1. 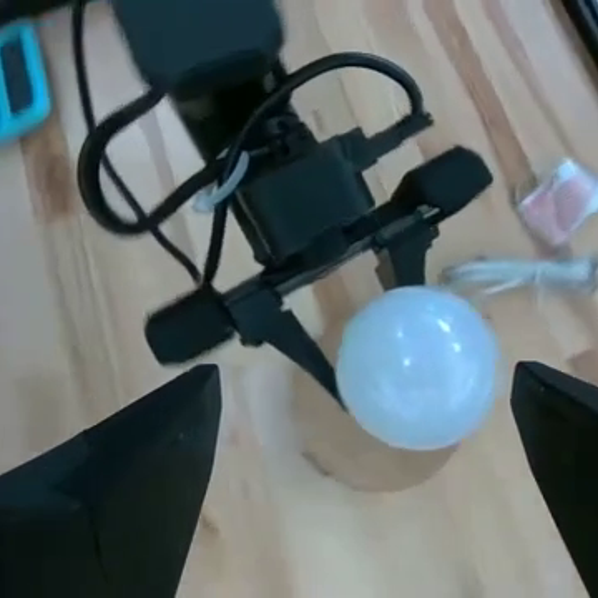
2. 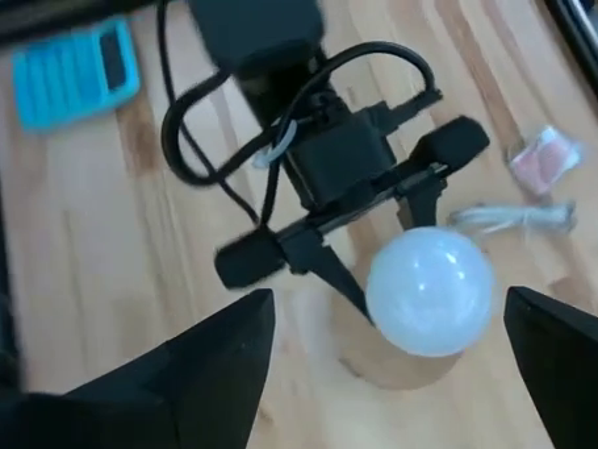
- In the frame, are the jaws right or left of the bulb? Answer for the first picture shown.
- Left
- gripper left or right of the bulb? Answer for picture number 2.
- Left
